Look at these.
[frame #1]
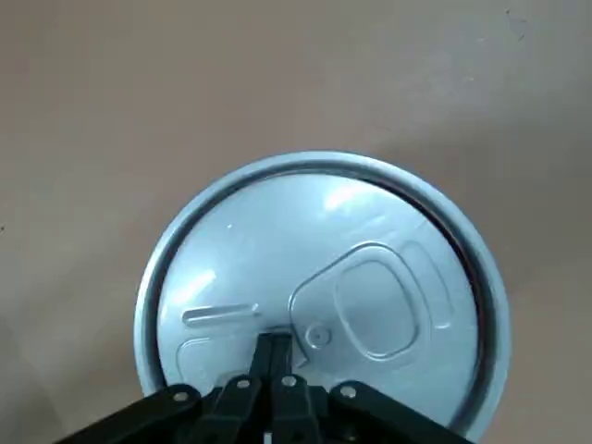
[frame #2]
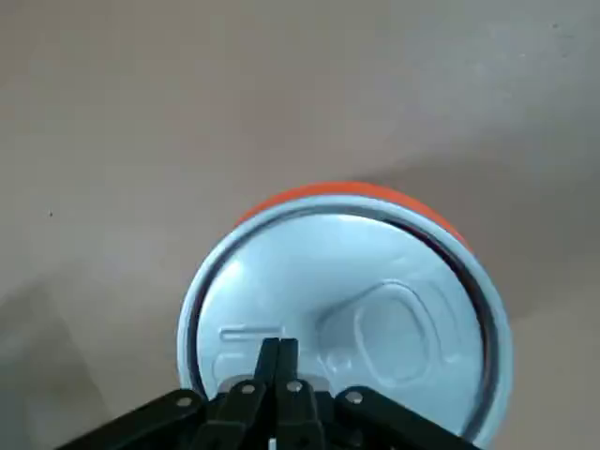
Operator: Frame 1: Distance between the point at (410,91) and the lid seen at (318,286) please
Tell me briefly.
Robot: They're about 26.8 centimeters apart.
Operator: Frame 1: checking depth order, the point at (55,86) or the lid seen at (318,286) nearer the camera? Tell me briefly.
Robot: The lid seen at (318,286) is the nearer one.
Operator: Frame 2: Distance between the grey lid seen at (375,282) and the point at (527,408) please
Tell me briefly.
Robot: Best guess: 31.7 centimeters.
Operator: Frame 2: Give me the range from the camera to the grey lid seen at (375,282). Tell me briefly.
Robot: I'd say 16.9 centimeters.
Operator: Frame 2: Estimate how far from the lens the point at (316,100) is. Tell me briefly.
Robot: The depth is 36.6 centimeters.
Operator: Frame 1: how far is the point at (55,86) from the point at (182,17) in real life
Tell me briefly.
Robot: I'd say 15.1 centimeters.
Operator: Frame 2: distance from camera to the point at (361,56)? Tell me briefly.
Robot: The point at (361,56) sits about 35.7 centimeters away.
